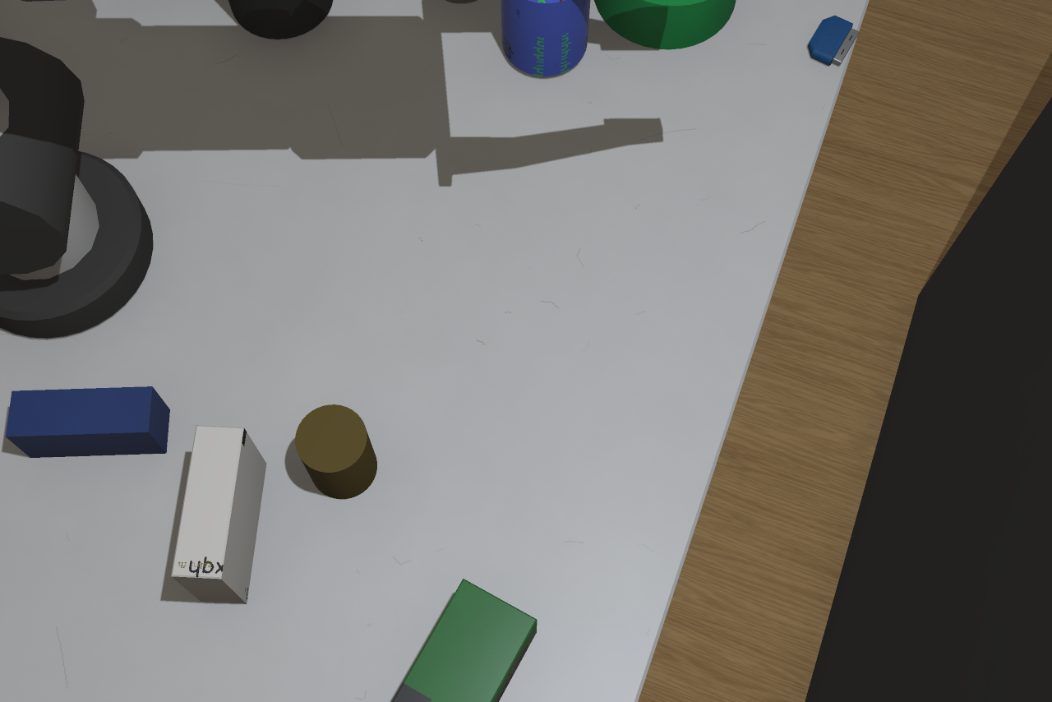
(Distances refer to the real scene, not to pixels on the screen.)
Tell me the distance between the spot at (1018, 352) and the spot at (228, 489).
About 580 mm.
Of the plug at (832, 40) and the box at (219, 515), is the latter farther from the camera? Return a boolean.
False
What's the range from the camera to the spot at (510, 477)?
About 757 mm.
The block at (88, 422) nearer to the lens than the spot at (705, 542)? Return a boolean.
True
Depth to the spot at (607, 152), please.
About 847 mm.
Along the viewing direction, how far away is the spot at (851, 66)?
About 1619 mm.
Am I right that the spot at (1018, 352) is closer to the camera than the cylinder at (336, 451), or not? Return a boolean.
False
